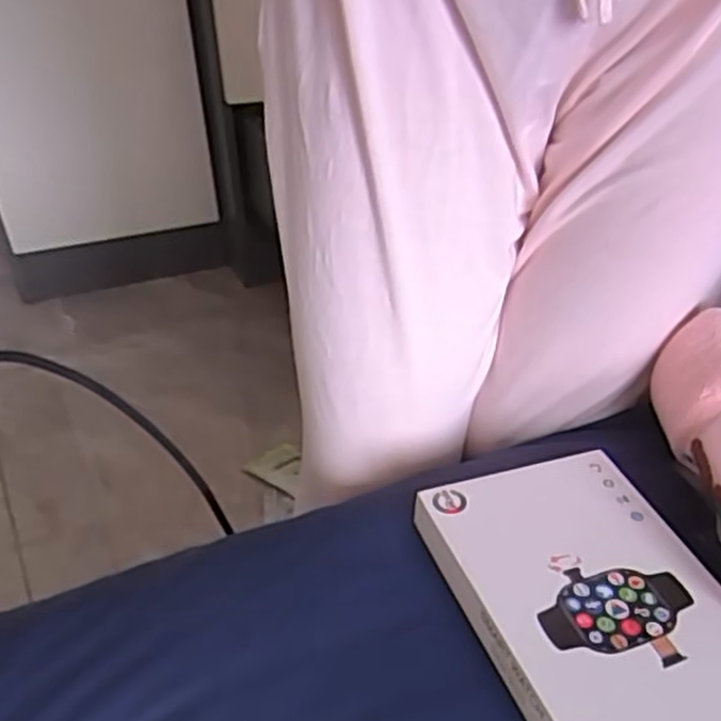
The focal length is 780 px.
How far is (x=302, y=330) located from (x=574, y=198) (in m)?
0.169

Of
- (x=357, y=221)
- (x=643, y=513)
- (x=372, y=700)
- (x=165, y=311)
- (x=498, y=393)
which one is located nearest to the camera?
(x=372, y=700)

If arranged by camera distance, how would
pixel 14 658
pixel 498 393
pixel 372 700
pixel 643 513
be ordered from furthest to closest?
pixel 498 393, pixel 643 513, pixel 14 658, pixel 372 700

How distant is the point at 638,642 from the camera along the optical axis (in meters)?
0.318

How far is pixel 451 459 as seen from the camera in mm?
490

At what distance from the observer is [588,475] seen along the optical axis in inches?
16.16

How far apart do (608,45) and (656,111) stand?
0.130ft

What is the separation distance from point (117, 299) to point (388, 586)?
1.085 metres

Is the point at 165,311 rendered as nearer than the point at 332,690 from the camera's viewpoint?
No

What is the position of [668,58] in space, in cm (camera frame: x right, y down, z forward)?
(14.6, -14.1, 37.3)

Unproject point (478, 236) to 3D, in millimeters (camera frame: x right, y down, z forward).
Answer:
(66, -67, 438)

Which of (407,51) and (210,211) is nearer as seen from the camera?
(407,51)

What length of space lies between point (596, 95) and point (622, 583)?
245mm

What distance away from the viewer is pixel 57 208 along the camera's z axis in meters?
1.273

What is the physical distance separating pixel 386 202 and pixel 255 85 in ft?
2.720

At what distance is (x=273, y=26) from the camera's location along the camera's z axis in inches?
17.92

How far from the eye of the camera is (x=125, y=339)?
129.3 centimetres

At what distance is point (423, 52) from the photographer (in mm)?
404

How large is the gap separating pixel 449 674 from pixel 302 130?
28.5 centimetres

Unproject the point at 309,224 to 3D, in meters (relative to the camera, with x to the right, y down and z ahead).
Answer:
(-0.025, -0.071, 0.442)

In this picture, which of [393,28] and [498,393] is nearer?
[393,28]

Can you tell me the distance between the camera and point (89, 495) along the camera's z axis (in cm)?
105.7

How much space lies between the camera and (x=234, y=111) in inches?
47.61
